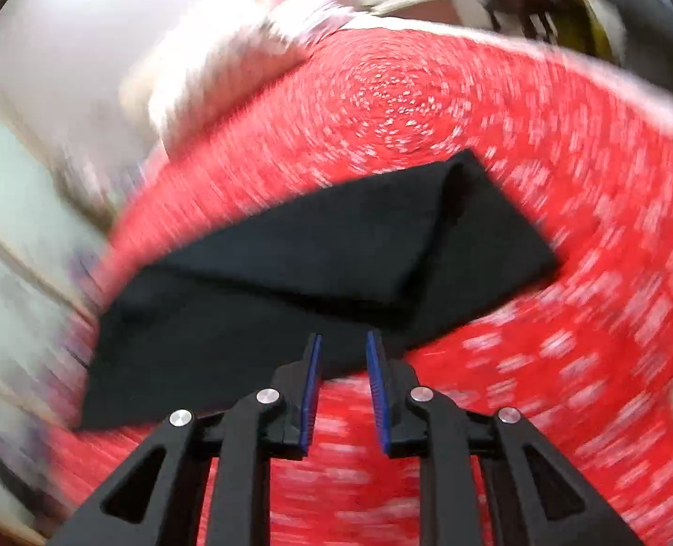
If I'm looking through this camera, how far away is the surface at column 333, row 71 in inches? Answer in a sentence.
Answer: The distance from the camera to the surface at column 333, row 71 is 24 inches.
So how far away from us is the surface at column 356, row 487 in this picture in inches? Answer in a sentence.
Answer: The surface at column 356, row 487 sits 5 inches from the camera.
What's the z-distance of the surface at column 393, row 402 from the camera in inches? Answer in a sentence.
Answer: Relative to the camera, the surface at column 393, row 402 sits at a depth of 3 inches.
